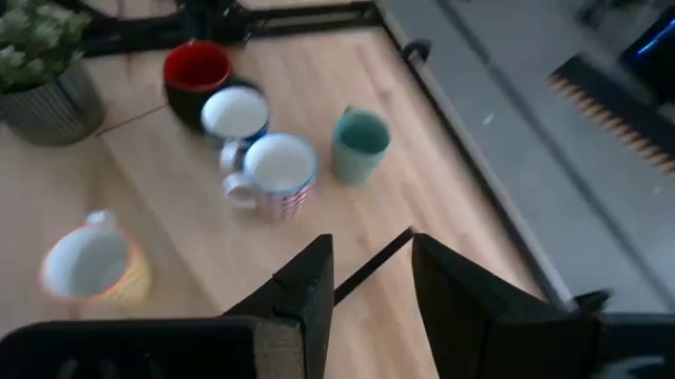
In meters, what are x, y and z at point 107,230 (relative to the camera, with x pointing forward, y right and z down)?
(0.380, -0.264, 0.044)

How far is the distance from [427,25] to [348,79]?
1817mm

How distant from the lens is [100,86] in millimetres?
592

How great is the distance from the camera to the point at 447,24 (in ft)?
7.417

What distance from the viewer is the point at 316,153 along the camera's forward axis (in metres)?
0.605

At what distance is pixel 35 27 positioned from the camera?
0.397 metres

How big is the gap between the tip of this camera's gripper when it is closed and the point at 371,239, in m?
0.440

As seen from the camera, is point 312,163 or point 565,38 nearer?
point 312,163

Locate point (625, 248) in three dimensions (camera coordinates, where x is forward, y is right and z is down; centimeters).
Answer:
(166.9, 138.5, 28.6)

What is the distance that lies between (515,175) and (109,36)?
1746 millimetres

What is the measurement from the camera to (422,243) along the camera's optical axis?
0.098m

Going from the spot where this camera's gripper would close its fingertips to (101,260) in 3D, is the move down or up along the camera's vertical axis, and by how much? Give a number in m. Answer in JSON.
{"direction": "down", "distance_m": 0.062}

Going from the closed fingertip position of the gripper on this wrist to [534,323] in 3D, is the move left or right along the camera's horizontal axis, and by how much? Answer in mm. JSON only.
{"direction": "right", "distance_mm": 20}

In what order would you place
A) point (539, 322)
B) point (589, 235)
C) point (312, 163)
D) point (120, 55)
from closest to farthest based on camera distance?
point (539, 322) → point (312, 163) → point (120, 55) → point (589, 235)

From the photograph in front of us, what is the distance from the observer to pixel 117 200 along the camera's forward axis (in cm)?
50.1

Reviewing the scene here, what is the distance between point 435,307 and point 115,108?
2.165 ft

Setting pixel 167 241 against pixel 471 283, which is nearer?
pixel 471 283

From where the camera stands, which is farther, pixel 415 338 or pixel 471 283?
pixel 415 338

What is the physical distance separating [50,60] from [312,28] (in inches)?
19.16

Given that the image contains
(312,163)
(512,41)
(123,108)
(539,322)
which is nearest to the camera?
(539,322)

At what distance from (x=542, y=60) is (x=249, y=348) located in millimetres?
2738

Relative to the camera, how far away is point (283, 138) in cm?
42.4

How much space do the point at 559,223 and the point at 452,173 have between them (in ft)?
4.432

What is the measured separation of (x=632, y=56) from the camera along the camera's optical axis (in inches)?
90.32

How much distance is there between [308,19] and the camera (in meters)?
0.769

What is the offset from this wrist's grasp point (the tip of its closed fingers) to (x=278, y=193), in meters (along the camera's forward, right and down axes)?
(0.278, -0.083, -0.016)

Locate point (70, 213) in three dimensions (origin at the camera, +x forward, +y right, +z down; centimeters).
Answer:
(48.1, -38.8, 3.2)
